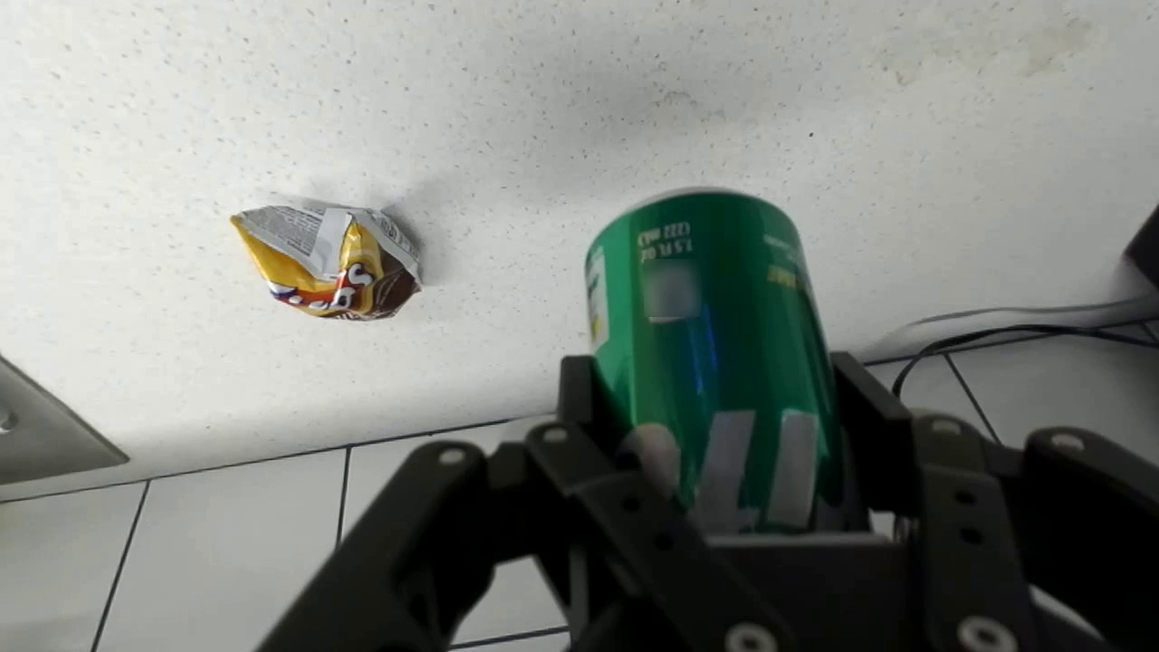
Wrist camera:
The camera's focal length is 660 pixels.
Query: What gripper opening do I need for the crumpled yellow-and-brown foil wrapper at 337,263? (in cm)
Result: 10.6 cm
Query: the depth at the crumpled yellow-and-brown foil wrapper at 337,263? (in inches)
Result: 15.7 in
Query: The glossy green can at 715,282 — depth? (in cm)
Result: 13.9 cm
